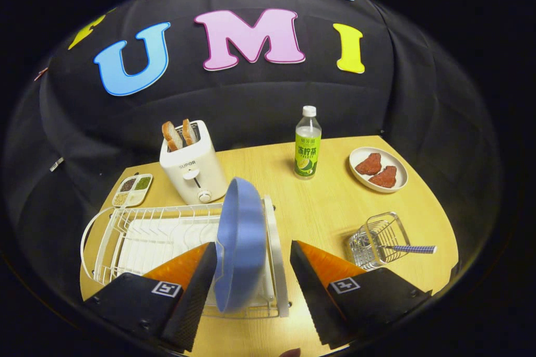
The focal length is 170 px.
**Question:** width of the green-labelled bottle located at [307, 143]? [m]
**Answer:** 0.058 m

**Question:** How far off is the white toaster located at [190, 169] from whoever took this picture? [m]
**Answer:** 0.324 m

